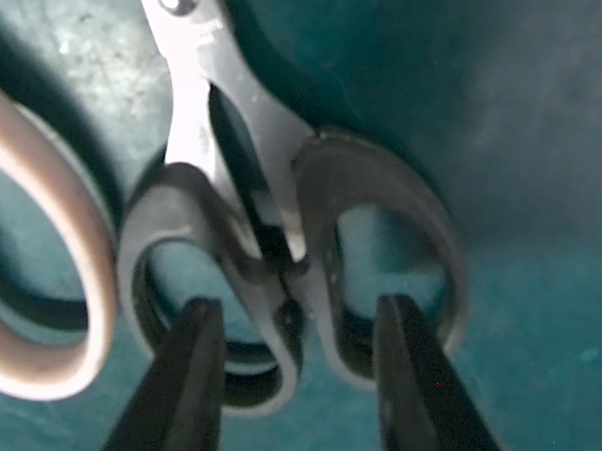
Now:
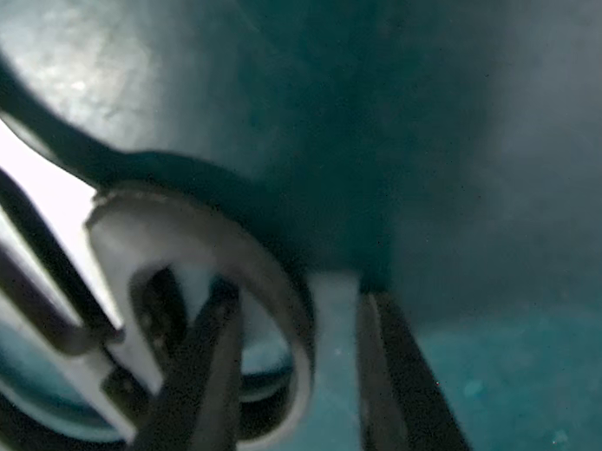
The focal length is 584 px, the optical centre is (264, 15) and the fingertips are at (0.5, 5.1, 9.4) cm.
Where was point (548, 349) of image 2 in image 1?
out of view
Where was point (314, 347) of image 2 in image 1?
[464, 297]
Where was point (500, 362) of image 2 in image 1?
out of view
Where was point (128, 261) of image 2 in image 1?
[327, 196]
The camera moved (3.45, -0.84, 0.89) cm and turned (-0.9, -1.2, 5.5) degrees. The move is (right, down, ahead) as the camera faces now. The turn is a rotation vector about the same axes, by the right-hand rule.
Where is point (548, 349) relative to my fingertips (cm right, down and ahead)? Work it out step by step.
In image 1: out of view, so can't triangulate
Estimated depth ≈ 10.0 cm
Right of the camera ≈ 4.9 cm
Down from the camera ≈ 5.3 cm
From the fingertips = (right, down, depth) - fingertips = (4.9, 5.3, 10.0) - (0.5, 5.1, 9.4) = (4.4, 0.2, 0.6) cm
Is that point where the fingertips would close? maybe
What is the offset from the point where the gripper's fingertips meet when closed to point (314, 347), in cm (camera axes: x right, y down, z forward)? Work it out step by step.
In image 1: (464, 297)
Lens distortion: small
Corrected for the turn = (464, 297) rotated by (0.9, 1.2, -5.5) degrees = (502, 267)
Disparity in x = 502 - 314 = 188 px
Pixels from centre = 502 - 264 = 238 px
Depth = (focal length × move right - pixels from centre × move ahead) / disparity = (584 × 3.45 - 238 × 0.89) / 188 = (2014.8 - 211.82) / 188 = 1802.98 / 188 = 9.6 cm
Right of the camera ≈ 0.8 cm
Down from the camera ≈ 5.1 cm
From the fingertips = (right, down, depth) - fingertips = (0.8, 5.1, 9.6) - (0.5, 5.1, 9.4) = (0.3, 0.0, 0.2) cm
Is that point where the fingertips would close? yes
